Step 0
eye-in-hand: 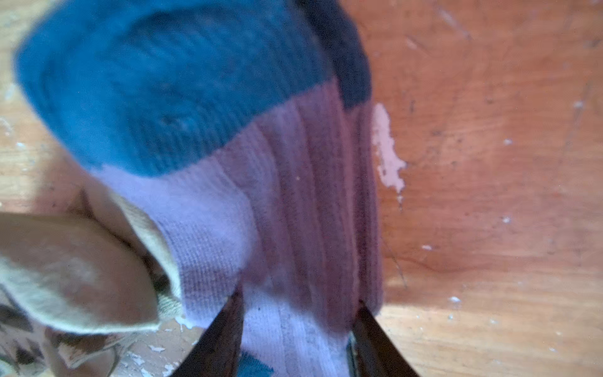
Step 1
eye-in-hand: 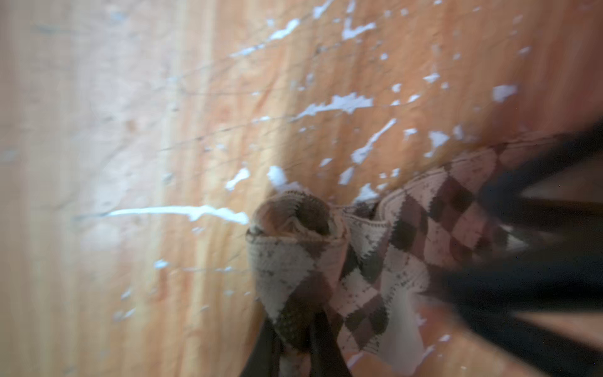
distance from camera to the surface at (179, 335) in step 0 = 14 cm
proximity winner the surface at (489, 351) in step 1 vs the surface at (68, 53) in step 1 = the surface at (68, 53) in step 1
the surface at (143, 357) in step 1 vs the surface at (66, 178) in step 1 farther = the surface at (143, 357) in step 1
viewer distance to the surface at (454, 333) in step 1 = 16 cm
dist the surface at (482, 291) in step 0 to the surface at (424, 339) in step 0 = 3 cm
